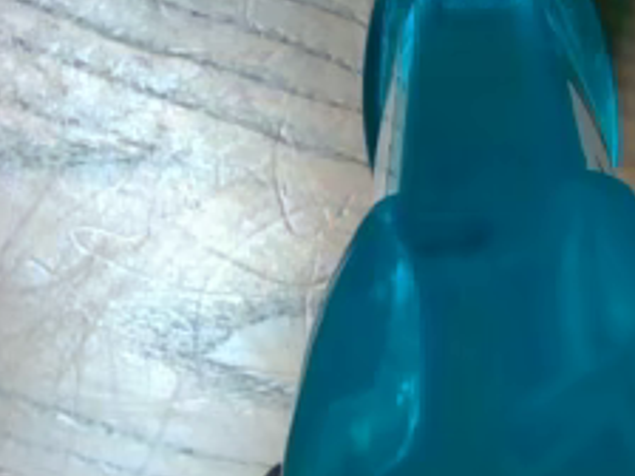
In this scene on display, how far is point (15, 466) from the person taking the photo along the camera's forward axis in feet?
0.78

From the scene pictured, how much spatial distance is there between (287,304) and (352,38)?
0.06 meters

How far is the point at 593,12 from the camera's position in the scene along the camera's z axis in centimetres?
16.4

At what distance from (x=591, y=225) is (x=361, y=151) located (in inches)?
4.10

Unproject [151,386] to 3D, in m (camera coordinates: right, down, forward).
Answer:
(-0.036, 0.034, 0.223)

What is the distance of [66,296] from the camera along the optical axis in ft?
0.69

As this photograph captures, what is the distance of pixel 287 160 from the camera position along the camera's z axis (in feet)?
0.61

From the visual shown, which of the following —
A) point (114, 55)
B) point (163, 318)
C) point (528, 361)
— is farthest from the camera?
point (163, 318)

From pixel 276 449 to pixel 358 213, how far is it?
0.235 feet

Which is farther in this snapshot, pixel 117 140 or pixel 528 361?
pixel 117 140

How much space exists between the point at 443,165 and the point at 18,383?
155 millimetres

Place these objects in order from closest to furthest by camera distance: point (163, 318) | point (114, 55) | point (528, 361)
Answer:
point (528, 361), point (114, 55), point (163, 318)

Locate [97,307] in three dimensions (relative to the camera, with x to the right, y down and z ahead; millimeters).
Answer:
(-45, 15, 210)

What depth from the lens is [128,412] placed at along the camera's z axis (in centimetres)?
22.8

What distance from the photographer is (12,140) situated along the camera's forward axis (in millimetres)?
188

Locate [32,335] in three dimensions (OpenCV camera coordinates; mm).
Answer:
(-60, 21, 216)

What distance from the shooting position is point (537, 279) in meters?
0.08

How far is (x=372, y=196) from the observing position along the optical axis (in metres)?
0.19

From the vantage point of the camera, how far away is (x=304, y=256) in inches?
7.88

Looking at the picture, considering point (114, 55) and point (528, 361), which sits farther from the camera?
point (114, 55)

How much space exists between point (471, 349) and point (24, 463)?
0.610ft

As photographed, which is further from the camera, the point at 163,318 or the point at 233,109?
the point at 163,318
